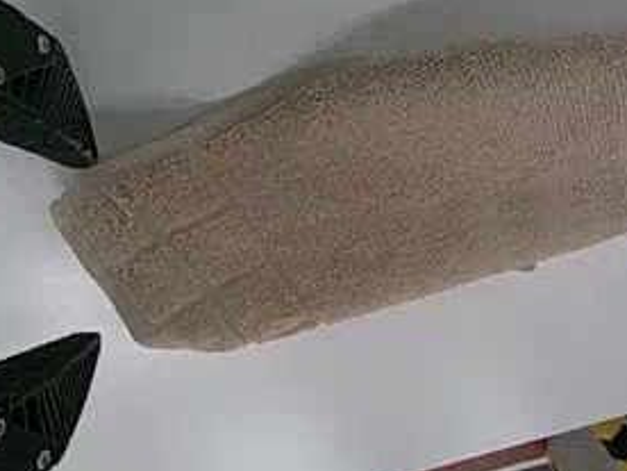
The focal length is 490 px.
Find the difference in distance from the camera, the spot at pixel <546, 419> versus the spot at pixel <164, 92>. Round it. Reply in plain English. Estimated 10 inches.
does the spot at pixel <405, 456> sit closer to the lens than the spot at pixel <7, 189> does no
Tell me the distance from the camera to the spot at pixel <389, 139>. Round it. Reply in plain English. I'd say 8 inches.
The spot at pixel <1, 180> is it farther from camera than the spot at pixel <562, 299>? no
How far is the spot at pixel <405, 456> away from the spot at pixel <1, 180>? Round it. Reply in plain English. About 15 inches, straight-line.
